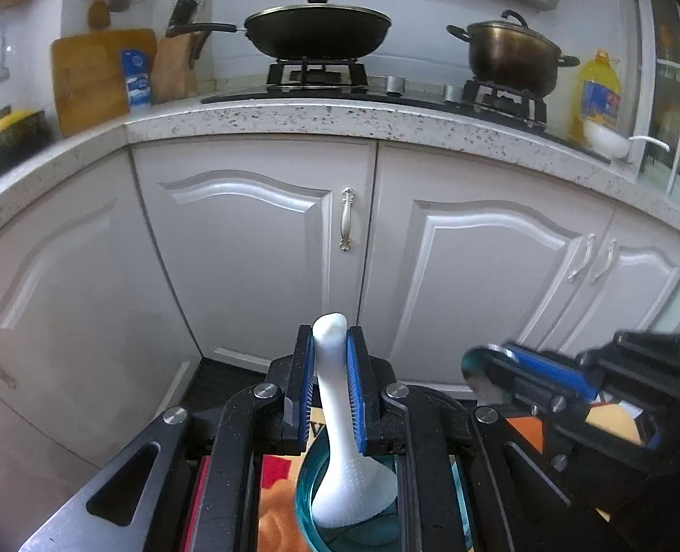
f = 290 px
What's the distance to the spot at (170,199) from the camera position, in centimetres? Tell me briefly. 46.9 cm, roughly.
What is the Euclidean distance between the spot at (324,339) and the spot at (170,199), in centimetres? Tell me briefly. ~50.3 cm
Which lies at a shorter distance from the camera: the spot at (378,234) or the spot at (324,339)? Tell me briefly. I'd say the spot at (324,339).
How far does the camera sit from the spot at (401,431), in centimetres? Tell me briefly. Somewhere near 6.9 cm.
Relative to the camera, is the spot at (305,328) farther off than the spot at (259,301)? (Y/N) N.
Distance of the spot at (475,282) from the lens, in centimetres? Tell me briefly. Approximately 48.8 cm.
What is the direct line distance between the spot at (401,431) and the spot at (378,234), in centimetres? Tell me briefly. Around 40.7 cm, point to point.
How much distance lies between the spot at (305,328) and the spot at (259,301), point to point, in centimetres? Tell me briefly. Just about 51.4 cm.
